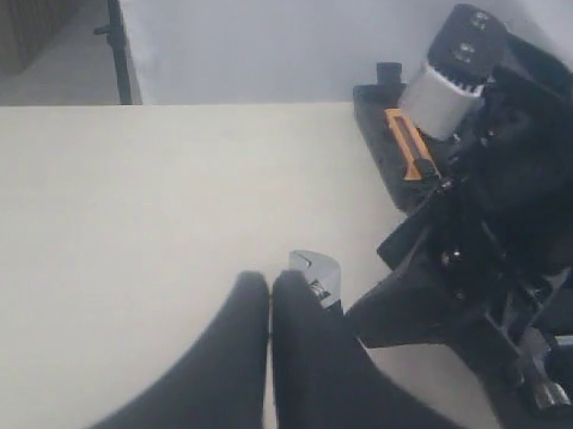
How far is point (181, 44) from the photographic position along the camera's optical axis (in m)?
0.721

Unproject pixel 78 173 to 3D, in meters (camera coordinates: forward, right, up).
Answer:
(0.530, -0.189, 0.037)

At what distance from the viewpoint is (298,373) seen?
0.077m

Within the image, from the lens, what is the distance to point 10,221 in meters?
0.473

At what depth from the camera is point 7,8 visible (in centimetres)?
196.9

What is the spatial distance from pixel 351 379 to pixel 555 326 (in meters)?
0.339

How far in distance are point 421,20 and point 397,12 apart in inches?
1.28

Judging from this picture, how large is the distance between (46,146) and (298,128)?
0.831ft

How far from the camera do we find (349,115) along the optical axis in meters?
0.653

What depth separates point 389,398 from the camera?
0.073 metres

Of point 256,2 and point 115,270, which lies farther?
point 256,2

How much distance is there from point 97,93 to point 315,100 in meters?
1.455

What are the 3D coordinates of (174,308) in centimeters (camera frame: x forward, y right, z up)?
(40.4, -7.6, -6.4)

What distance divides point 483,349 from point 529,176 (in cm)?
8.8

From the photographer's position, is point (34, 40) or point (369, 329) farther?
point (34, 40)

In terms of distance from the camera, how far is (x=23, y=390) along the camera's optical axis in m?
0.351

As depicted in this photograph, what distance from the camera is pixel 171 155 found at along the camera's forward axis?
1.841 ft

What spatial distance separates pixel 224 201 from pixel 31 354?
0.196 m

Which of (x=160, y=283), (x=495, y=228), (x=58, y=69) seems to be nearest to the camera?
(x=495, y=228)

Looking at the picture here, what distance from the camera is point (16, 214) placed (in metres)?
0.482

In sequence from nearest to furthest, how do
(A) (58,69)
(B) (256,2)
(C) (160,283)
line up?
(C) (160,283) → (B) (256,2) → (A) (58,69)

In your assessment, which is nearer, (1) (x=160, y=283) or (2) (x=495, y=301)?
(2) (x=495, y=301)

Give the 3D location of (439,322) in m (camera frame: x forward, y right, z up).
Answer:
(0.288, 0.073, -0.051)
